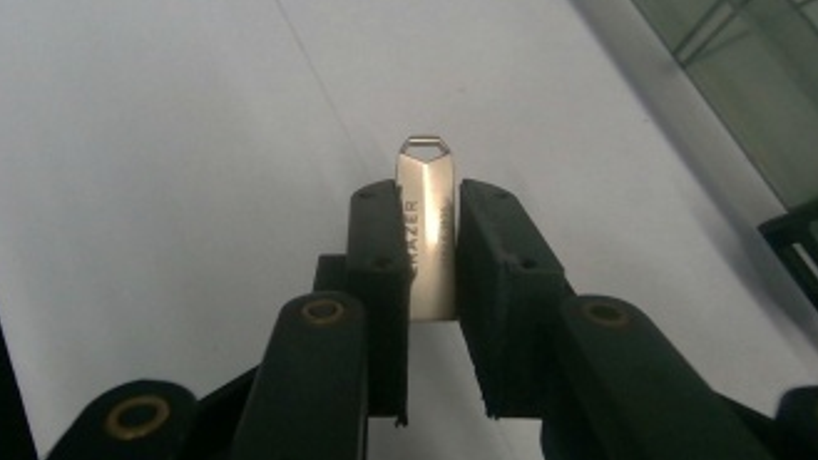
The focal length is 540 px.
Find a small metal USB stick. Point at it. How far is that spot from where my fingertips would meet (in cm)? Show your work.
Where the fingertips would meet: pixel (422, 232), depth ≈ 11.2 cm
Small metal USB stick: pixel (428, 230), depth ≈ 9.2 cm
Forward = object depth − fingertip depth = 9.2 − 11.2 = -2.0 cm
Right of the fingertips ≈ 0.0 cm
Down from the fingertips ≈ -0.2 cm
Straight-line distance = √(forward² + right² + down²) = √((-2.0)² + 0.0² + (-0.2)²) = 2.0 cm
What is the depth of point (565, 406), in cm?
6.5
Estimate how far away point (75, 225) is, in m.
0.15
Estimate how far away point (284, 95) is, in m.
0.15
